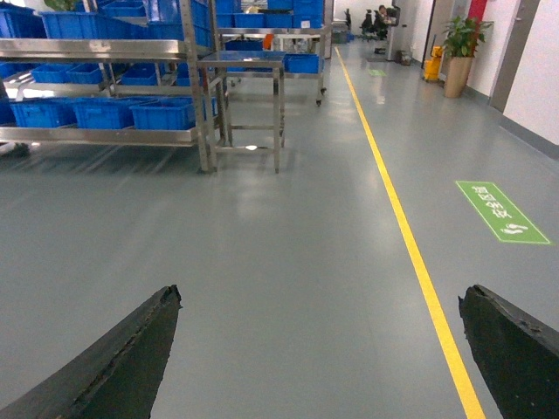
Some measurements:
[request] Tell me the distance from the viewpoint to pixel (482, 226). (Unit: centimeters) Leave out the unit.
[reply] 201.7
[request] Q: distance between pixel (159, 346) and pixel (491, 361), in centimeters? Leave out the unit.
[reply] 8.3
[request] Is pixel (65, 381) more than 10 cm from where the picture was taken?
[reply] No
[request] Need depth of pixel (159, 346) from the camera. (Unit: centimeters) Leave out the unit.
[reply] 8.7
